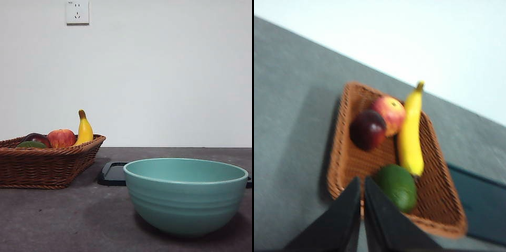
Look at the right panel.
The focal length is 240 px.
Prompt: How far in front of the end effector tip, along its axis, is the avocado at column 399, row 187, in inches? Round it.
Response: 6in

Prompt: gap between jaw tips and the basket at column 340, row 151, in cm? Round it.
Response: 19cm

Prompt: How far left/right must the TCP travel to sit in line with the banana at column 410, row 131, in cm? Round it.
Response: 9cm to the right

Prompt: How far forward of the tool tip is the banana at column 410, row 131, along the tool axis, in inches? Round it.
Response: 12in

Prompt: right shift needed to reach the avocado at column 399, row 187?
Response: Yes

